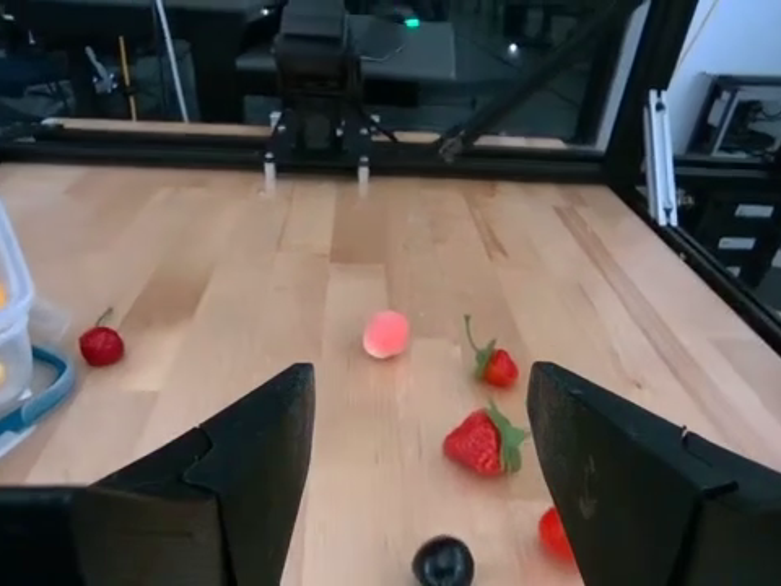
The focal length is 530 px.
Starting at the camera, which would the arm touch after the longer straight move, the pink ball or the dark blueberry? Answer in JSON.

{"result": "the pink ball"}

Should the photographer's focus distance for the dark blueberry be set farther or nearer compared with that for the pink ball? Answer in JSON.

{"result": "nearer"}

